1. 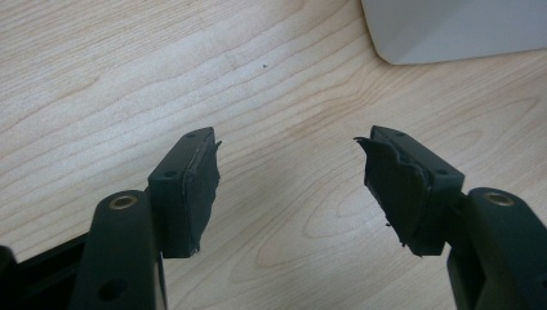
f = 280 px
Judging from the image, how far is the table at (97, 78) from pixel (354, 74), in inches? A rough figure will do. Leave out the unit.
6
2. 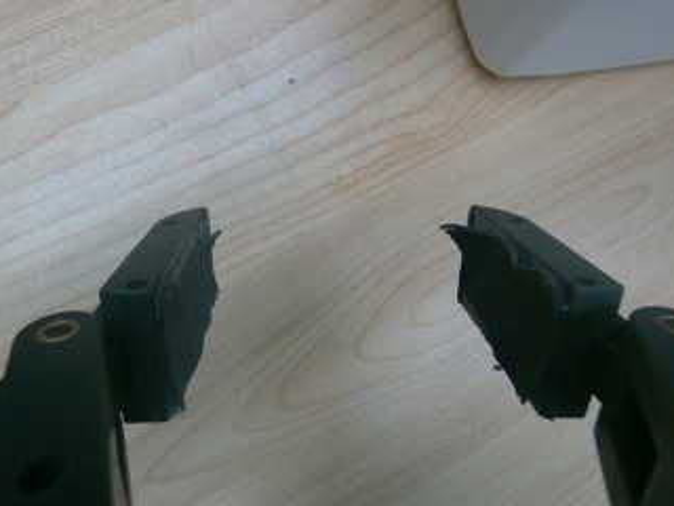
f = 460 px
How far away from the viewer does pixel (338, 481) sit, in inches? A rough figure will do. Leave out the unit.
6
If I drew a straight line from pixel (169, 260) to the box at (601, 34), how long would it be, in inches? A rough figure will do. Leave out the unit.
6
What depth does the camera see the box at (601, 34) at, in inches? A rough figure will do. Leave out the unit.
6
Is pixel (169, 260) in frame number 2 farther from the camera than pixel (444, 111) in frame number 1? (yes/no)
no
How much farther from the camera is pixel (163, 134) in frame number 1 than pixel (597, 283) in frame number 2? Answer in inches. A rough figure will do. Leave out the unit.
3
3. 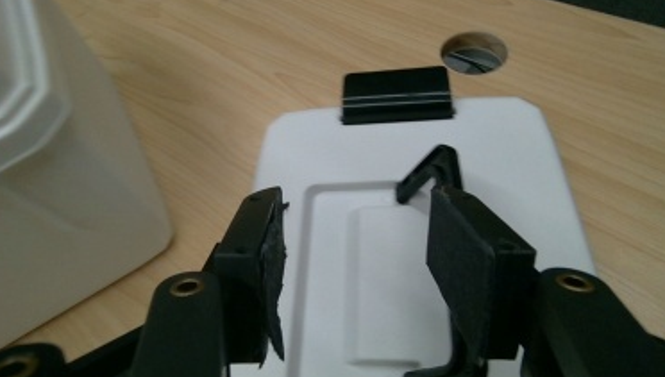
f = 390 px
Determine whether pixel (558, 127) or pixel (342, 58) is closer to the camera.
pixel (558, 127)
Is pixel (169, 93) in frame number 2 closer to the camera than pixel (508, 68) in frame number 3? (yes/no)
yes
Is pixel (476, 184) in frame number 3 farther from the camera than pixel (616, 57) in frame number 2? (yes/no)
yes
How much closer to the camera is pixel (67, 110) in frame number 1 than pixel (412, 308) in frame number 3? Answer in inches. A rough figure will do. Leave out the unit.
1
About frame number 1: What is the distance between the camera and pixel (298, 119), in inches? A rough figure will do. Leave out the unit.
6
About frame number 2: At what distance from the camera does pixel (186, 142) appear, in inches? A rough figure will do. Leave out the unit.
6
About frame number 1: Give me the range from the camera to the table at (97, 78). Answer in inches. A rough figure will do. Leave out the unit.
6
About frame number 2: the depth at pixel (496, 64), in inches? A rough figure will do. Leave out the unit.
7
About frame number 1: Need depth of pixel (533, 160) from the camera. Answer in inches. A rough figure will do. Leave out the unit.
7
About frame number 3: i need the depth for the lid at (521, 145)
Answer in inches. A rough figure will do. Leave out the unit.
9
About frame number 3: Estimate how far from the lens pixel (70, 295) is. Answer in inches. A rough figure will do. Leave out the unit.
9
